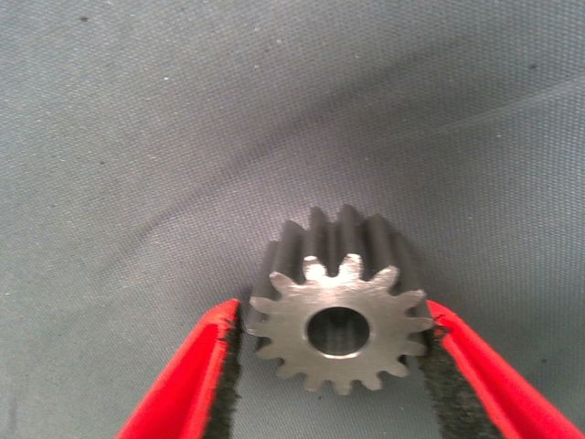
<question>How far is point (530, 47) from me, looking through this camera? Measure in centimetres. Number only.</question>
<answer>7.3</answer>
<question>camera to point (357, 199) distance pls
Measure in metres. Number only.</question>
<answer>0.091</answer>
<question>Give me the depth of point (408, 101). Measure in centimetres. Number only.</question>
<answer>7.9</answer>
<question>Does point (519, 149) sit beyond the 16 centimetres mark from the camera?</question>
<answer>No.</answer>
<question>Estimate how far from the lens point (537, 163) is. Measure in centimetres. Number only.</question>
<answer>8.4</answer>
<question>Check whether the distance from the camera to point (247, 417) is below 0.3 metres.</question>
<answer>Yes.</answer>
